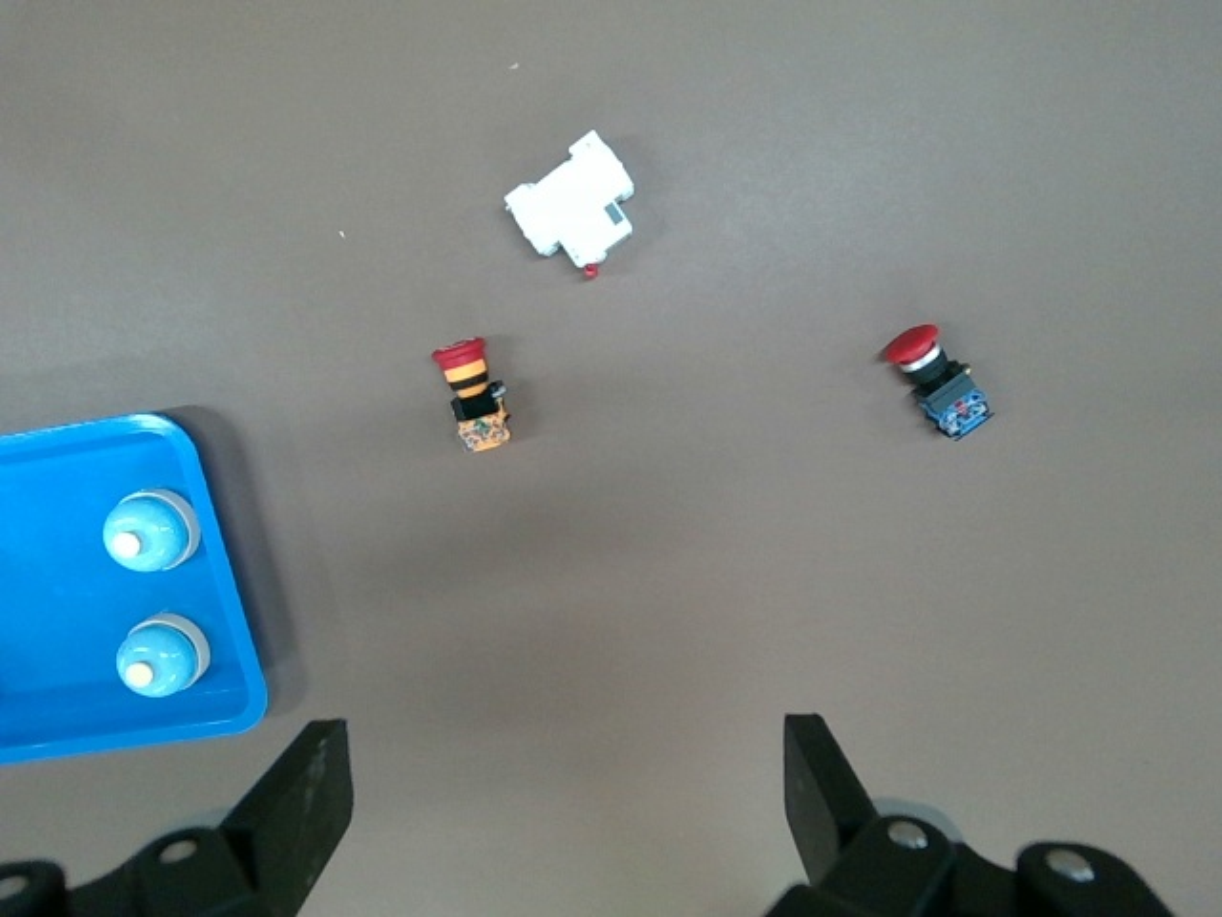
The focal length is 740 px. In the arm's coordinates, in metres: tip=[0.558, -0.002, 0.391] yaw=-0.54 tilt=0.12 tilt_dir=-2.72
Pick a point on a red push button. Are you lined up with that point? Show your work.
Red push button: pixel (932, 377)
Spot straight below the gripper: (631, 428)
Offset right in the picture ≈ 0.208 m
Offset up in the picture ≈ 0.040 m
Picture right, in the arm's axes = (cos(yaw), sin(yaw)) = (cos(-0.54), sin(-0.54)) = (0.858, -0.514)
Picture up, in the arm's axes = (-sin(yaw), cos(yaw)) = (0.514, 0.858)
Move = offset right × picture right + offset up × picture up = 0.208 × (0.858, -0.514) + 0.040 × (0.514, 0.858) = (0.199, -0.073) m
New position = tip + move = (0.558, -0.002) + (0.199, -0.073) = (0.757, -0.075) m
Length of the move = √(0.199² + (-0.073)²) = 0.212 m
Lined up (within 0.02 m)? 0.212 ≥ 0.02, so no
